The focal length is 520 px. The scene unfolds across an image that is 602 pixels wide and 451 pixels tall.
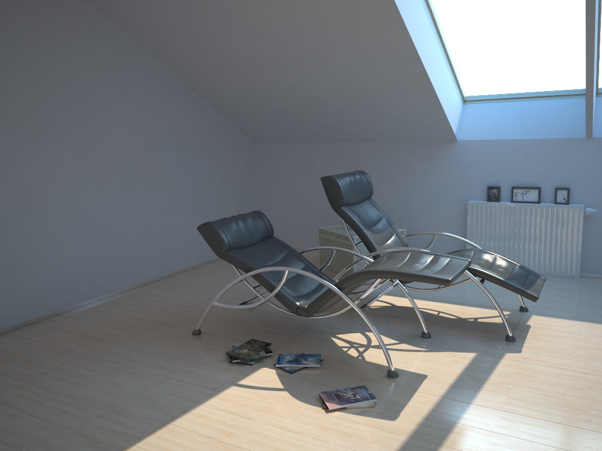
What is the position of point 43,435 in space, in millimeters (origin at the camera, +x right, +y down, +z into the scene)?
(-1435, 1173, 2909)

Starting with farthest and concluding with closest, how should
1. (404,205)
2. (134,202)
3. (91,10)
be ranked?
1. (404,205)
2. (134,202)
3. (91,10)

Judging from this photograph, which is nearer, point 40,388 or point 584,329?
point 40,388

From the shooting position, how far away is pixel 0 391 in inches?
135

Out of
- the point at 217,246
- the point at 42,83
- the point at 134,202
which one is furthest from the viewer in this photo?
the point at 134,202

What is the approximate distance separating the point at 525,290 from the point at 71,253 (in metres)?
4.08

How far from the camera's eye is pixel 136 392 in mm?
3373

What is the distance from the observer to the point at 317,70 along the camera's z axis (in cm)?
533

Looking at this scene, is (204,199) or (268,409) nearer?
(268,409)

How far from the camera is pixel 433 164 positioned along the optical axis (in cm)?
633

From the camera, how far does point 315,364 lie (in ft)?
11.9

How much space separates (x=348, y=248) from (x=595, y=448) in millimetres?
3400

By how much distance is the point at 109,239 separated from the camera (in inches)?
213

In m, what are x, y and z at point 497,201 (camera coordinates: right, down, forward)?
(2.25, -0.28, 5.98)

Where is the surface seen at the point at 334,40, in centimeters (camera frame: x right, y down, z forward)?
(31, -170, 478)

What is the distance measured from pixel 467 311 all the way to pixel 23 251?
4.00 m

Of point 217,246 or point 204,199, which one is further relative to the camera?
point 204,199

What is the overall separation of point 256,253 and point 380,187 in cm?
288

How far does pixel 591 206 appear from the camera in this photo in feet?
18.2

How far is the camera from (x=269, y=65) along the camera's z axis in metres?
5.43

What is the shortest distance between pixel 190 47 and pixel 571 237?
4.51m

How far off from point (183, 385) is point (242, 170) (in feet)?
14.1

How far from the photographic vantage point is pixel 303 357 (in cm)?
377
